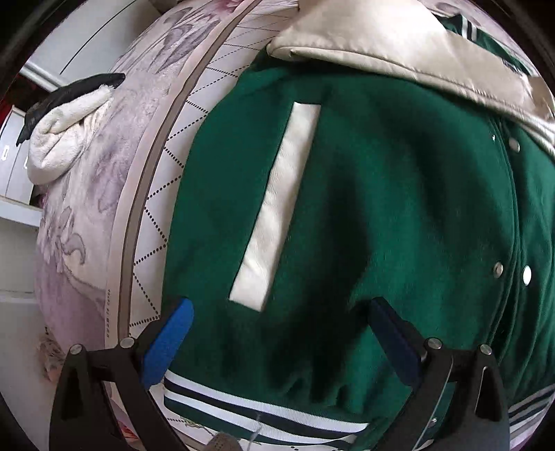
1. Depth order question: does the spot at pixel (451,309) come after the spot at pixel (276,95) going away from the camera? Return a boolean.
False
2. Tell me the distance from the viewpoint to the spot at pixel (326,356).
Along the camera's viewing axis, the spot at pixel (326,356) is 4.0 inches out.
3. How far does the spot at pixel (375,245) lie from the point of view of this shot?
The camera is separated from the spot at pixel (375,245) by 4.2 inches.
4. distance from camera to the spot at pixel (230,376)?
The estimated depth of the spot at pixel (230,376) from the camera is 4.2 inches.
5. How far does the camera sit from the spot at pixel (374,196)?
Along the camera's viewing axis, the spot at pixel (374,196) is 4.5 inches out.
